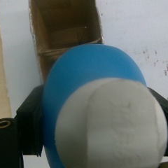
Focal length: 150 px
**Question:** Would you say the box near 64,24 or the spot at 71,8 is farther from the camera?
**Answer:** The box near 64,24 is the farther one.

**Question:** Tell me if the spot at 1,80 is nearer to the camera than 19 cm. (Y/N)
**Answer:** N

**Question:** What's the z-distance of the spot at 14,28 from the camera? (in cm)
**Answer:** It's roughly 39.9 cm from the lens.

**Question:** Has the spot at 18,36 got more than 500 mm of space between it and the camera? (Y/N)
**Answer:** N

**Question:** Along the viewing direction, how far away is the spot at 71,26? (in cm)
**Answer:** 38.5 cm.

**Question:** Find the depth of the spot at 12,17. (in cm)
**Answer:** It's roughly 40.0 cm from the lens.

